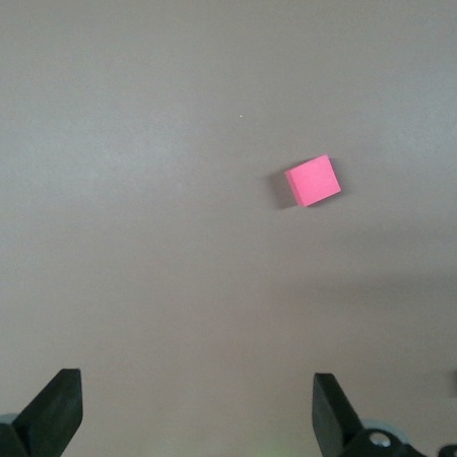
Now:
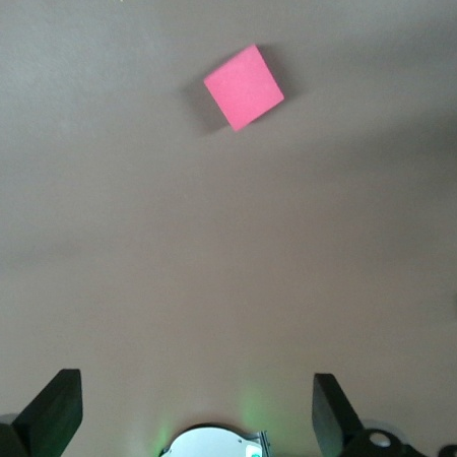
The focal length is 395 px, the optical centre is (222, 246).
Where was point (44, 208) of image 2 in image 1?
[144, 243]
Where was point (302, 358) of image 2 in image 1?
hidden
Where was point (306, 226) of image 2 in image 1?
[339, 291]
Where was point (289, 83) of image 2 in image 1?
[343, 184]
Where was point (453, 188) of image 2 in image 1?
[453, 279]
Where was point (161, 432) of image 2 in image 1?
out of view
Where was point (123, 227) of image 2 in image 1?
[200, 268]
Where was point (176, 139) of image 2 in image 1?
[255, 209]
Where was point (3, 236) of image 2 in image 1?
[106, 259]
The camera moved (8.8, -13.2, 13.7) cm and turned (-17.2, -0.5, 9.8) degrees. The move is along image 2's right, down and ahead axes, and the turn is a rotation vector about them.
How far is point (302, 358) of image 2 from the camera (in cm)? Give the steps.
Match in image 1: hidden, so can't triangulate
Depth by eye ≈ 61.7 cm
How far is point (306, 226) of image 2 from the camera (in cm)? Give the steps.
Match in image 1: (339, 291)
Lens distortion: small
Without the rotation = (339, 291) rotated by (17.2, 0.5, -9.8) degrees = (341, 150)
Parallax in y = 150 - 226 = -76 px
Pixels from centre = 150 - 246 = -96 px
Depth = (focal length * move down - pixels from centre * move ahead) / parallax = (395 * (-13.2) - (-96) * 13.7) / (-76) = (-5214 - (-1315.2)) / (-76) = -3898.8 / (-76) = 51.3 cm
